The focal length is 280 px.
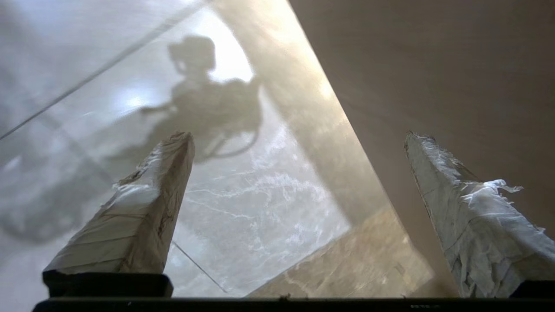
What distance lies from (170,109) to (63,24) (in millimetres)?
197

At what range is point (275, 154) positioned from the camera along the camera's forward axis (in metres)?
0.573

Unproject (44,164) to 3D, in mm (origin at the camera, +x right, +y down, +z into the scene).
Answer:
(-418, 12, 487)

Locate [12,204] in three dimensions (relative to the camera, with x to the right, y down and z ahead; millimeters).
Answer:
(-486, 84, 499)

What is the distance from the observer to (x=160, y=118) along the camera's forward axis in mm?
501

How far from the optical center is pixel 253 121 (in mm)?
539

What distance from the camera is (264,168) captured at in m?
0.578

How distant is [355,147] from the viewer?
0.611 metres

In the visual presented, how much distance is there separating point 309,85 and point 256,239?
1.165ft

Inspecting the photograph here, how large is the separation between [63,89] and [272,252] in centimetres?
51.7

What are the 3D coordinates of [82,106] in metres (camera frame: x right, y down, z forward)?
(-0.337, -0.087, 0.468)

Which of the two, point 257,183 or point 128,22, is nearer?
point 128,22

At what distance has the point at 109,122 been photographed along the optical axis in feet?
1.593

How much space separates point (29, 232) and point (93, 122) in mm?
256

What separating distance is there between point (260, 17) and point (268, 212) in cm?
38.7

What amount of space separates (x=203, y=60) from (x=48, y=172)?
343 millimetres

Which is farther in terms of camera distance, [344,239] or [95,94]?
[344,239]

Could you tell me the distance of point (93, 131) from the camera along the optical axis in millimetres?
485

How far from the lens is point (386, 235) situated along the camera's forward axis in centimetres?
60.9

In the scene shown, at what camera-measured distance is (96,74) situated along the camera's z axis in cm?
45.6
